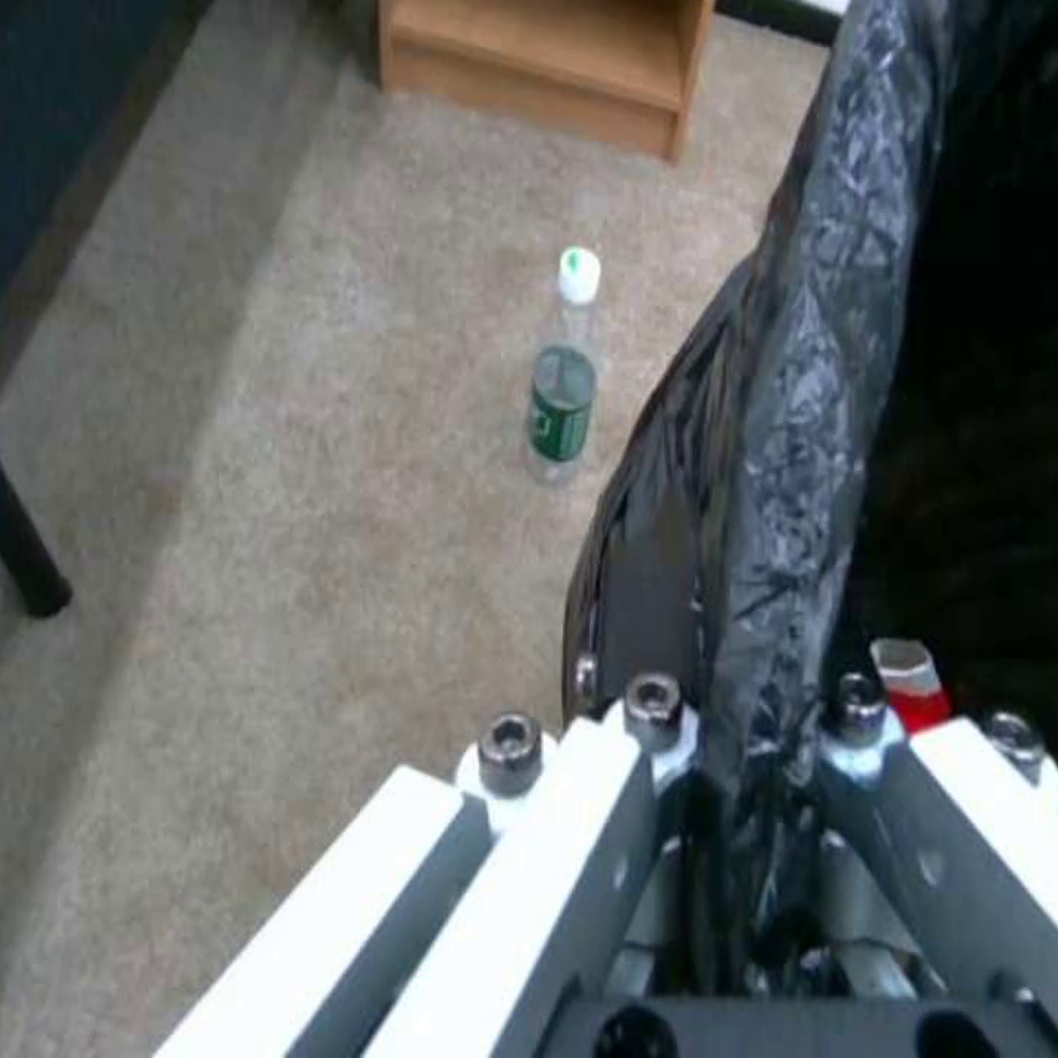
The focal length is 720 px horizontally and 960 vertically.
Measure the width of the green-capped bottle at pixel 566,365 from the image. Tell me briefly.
0.053 m

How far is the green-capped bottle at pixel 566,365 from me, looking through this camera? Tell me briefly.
It's 0.607 m away.

